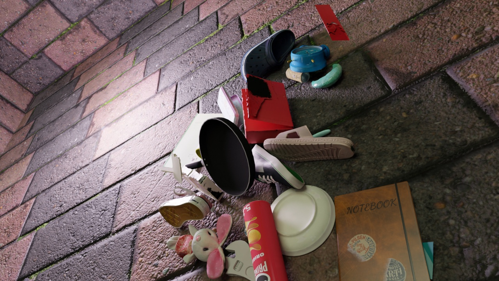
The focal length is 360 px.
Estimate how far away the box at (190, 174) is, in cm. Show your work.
Opposite edges: (171, 162), (222, 196)
Physical size parallel to the image plane: about 17.3 cm
Size in the image = sqrt((222 - 171)^2 + (196 - 162)^2) = 61 px
Distance from the camera = focal length * physical size / size in the image = 360 * 17.3 / 61 = 102.1 cm
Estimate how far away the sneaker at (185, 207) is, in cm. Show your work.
Opposite edges: (174, 188), (207, 215)
Physical size parallel to the image plane: about 12.0 cm
Size in the image = sqrt((207 - 174)^2 + (215 - 188)^2) = 43 px
Distance from the camera = focal length * physical size / size in the image = 360 * 12.0 / 43 = 100.5 cm
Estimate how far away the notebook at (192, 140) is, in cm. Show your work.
Opposite edges: (163, 166), (222, 114)
Physical size parallel to the image plane: about 28.2 cm
Size in the image = sqrt((222 - 163)^2 + (166 - 114)^2) = 79 px
Distance from the camera = focal length * physical size / size in the image = 360 * 28.2 / 79 = 128.5 cm
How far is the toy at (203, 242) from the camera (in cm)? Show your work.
Opposite edges: (166, 241), (225, 241)
Physical size parallel to the image plane: about 14.9 cm
Size in the image = 225 - 166 = 59 px
Distance from the camera = focal length * physical size / size in the image = 360 * 14.9 / 59 = 90.9 cm
